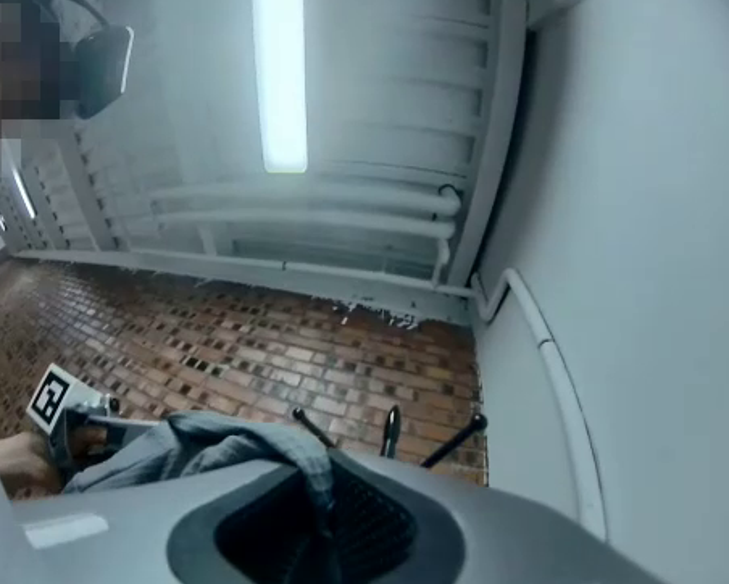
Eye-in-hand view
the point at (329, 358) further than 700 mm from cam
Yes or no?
Yes

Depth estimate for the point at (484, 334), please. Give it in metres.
Approx. 0.982 m

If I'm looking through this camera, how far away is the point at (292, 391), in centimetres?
Approx. 77.0 cm

